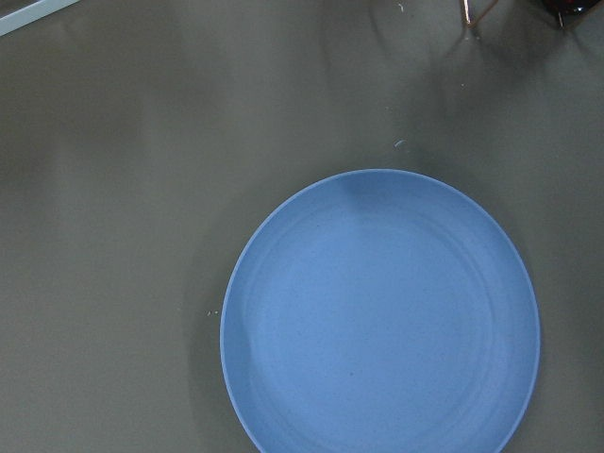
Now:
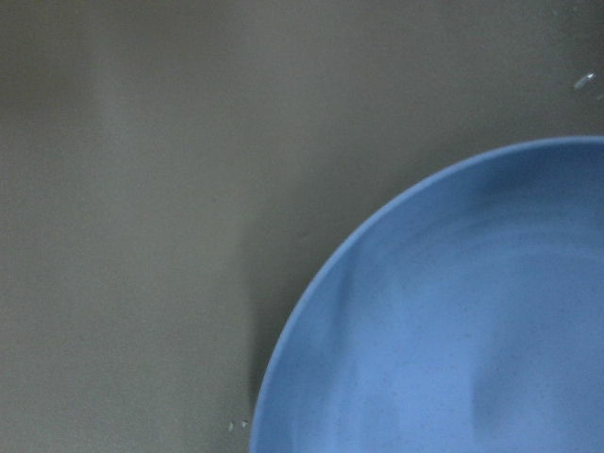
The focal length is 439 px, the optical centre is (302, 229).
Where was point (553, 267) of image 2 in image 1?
[377, 234]
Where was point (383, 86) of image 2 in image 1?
[299, 135]
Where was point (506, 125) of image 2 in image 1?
[359, 161]
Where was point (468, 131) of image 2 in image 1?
[340, 162]
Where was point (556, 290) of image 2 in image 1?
[377, 246]
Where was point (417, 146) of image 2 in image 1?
[314, 167]
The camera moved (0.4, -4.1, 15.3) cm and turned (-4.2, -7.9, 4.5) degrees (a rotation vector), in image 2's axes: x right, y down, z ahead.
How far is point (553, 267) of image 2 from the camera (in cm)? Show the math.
Match in image 1: (377, 234)
Lens distortion: small
With the camera's turn undone = (377, 234) rotated by (4.2, 7.9, -4.5) degrees = (440, 193)
Disparity in x = 440 − 553 = -113 px
Pixels from centre = 440 − 302 = 138 px
Depth = (focal length × move right − pixels from centre × move ahead) ÷ disparity = (439 × 0.4 − 138 × 15.3) ÷ (-113) = (175.6 − 2111.4) ÷ (-113) = -1935.8 ÷ (-113) = 17.1 cm
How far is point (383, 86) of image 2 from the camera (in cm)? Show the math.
Match in image 1: (299, 135)
Lens distortion: small
With the camera's turn undone = (299, 135) rotated by (4.2, 7.9, -4.5) degrees = (351, 98)
Disparity in x = 351 − 383 = -32 px
Pixels from centre = 351 − 302 = 49 px
Depth = (focal length × move right − pixels from centre × move ahead) ÷ disparity = (439 × 0.4 − 49 × 15.3) ÷ (-32) = (175.6 − 749.7) ÷ (-32) = -574.1 ÷ (-32) = 17.9 cm
